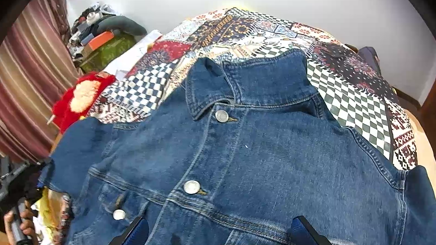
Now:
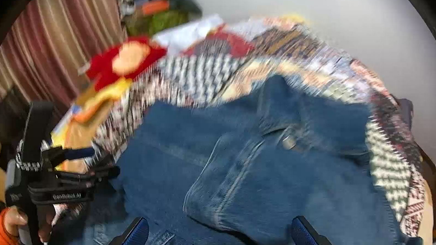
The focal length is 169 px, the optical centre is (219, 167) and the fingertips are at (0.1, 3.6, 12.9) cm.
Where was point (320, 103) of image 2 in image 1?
[245, 65]
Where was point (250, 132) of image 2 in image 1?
[184, 123]
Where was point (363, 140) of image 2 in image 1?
[304, 85]
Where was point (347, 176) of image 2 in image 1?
[299, 128]
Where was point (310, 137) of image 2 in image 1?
[244, 102]
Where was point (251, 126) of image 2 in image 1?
[184, 116]
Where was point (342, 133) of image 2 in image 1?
[278, 86]
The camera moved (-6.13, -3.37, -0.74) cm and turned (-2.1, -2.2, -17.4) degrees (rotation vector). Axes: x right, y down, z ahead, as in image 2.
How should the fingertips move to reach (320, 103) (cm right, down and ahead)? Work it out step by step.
Same point in image 1: (245, 65)
Lens distortion: too large to triangulate
Depth ≈ 20.3 cm
Right of the camera ≈ 14.8 cm
Down from the camera ≈ -9.6 cm
From the fingertips = (right, down, depth) − fingertips = (14.8, -9.6, 20.3) − (0.1, 3.6, 12.9) = (14.7, -13.2, 7.4) cm
Would the fingertips close on that exact spot? no
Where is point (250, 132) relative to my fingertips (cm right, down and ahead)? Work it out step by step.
Same point in image 1: (184, 123)
Lens distortion: small
Corrected for the turn = (184, 123) rotated by (2.1, 2.2, 17.4) degrees = (206, 109)
Parallax in x = 206 − 250 = -44 px
Pixels from centre = 206 − 219 = -13 px
Depth = (focal length × move right − pixels from centre × move ahead) ÷ parallax = (169 × (-6.13) − (-13) × (-0.74)) ÷ (-44) = (-1035.97 − 9.62) ÷ (-44) = -1045.59 ÷ (-44) = 23.8 cm
Right of the camera ≈ 4.6 cm
Down from the camera ≈ -5.1 cm
From the fingertips = (right, down, depth) − fingertips = (4.6, -5.1, 23.8) − (0.1, 3.6, 12.9) = (4.5, -8.7, 10.9) cm
Would the fingertips close on that exact spot? no
